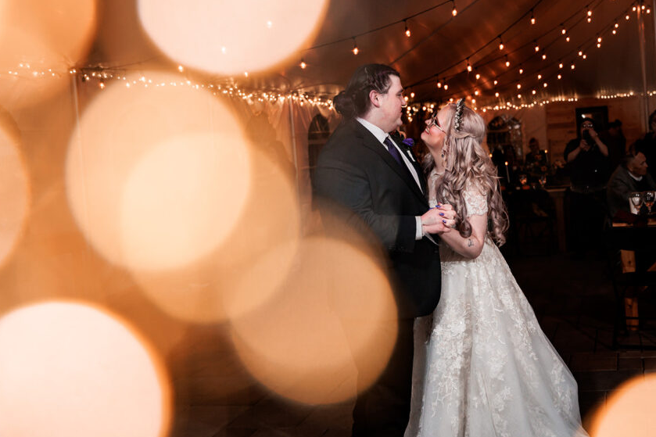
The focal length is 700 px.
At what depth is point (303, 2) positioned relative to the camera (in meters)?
6.64

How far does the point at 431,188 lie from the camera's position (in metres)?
2.86

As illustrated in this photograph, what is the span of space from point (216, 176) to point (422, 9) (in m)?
3.15

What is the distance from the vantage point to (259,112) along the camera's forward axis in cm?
885

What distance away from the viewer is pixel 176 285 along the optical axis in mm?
7337

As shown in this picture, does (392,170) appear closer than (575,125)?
Yes

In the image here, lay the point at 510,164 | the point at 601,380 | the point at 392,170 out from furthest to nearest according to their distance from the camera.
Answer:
the point at 510,164, the point at 601,380, the point at 392,170

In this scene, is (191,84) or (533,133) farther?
(533,133)

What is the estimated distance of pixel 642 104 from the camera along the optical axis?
1448cm

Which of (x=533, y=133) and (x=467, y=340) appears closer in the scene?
(x=467, y=340)

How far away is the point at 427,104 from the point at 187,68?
732cm

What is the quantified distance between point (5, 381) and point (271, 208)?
4.83 meters

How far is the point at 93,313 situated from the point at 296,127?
15.2 feet

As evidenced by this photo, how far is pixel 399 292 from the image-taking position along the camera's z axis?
8.25 feet

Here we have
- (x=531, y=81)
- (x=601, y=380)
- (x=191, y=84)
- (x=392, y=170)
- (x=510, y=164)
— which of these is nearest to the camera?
(x=392, y=170)

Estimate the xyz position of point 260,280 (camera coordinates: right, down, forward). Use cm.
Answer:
(-72, 66, 751)

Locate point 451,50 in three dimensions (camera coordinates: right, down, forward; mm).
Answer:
(1897, -2580, 10672)

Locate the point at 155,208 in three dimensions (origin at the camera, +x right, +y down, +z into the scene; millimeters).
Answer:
(-1900, -113, 7774)

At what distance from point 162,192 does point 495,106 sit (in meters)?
9.72

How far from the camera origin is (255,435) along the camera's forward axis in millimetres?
3401

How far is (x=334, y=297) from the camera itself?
8.59 ft

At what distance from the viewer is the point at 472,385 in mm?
2678

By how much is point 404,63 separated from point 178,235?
416 centimetres
